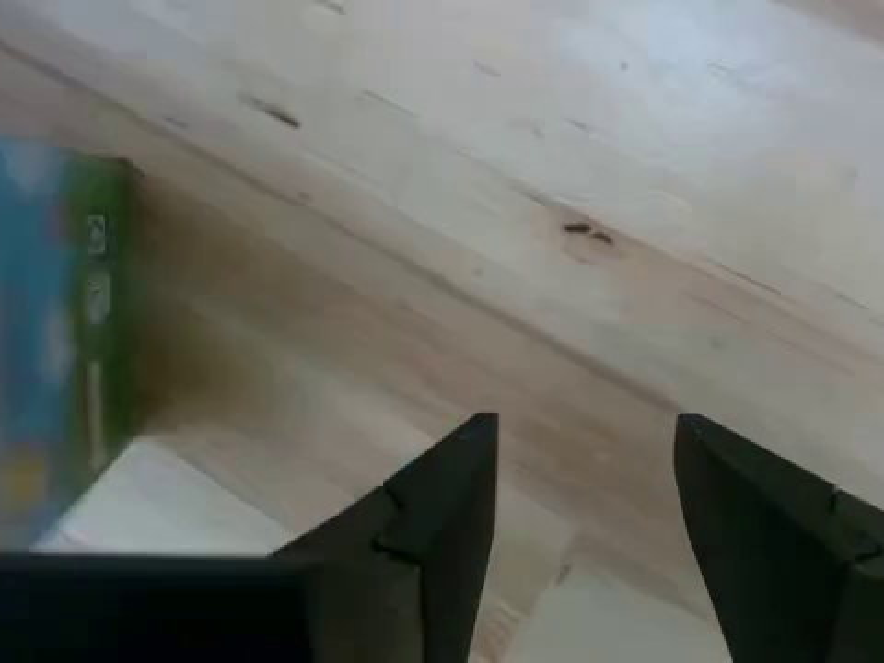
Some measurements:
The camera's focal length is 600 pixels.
Operator: Horizontal alignment with the box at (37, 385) requires moving which way, left or right?
Robot: left
Operator: Tell me whether the box is above or below the gripper axis in the wrist view, and how far.
Robot: up 0.003 m
Operator: how much further forward from the gripper tips to the box
Robot: ~0.015 m
